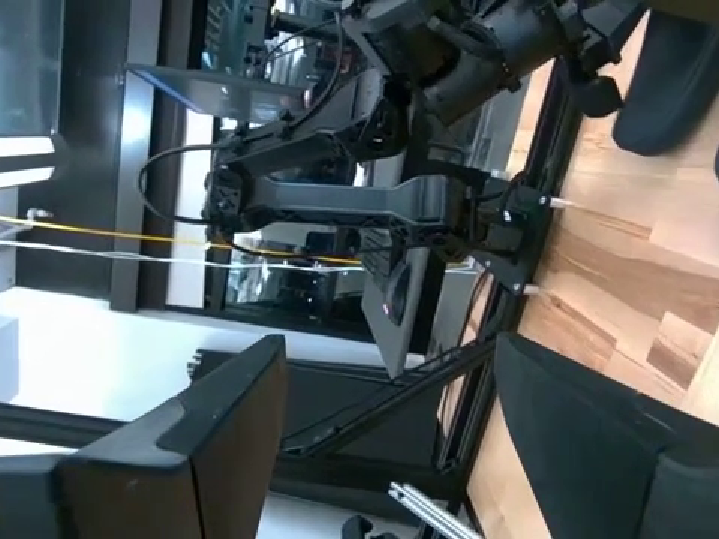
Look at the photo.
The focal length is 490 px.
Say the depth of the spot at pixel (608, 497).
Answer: about 0.068 m
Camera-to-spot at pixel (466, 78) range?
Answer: about 0.402 m
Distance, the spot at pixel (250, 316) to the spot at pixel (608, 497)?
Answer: about 3.641 m
